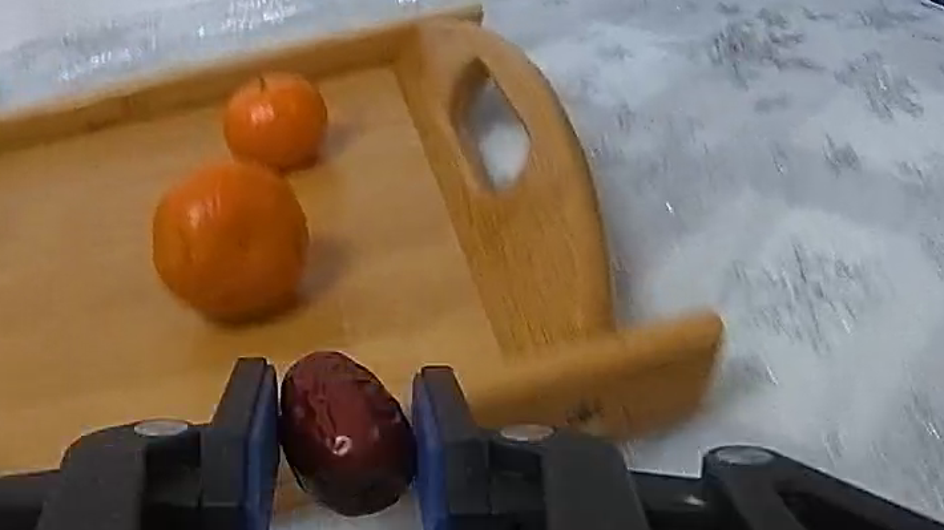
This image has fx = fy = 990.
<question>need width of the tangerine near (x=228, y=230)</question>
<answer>About 41mm</answer>
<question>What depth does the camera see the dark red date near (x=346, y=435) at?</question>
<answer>About 122mm</answer>
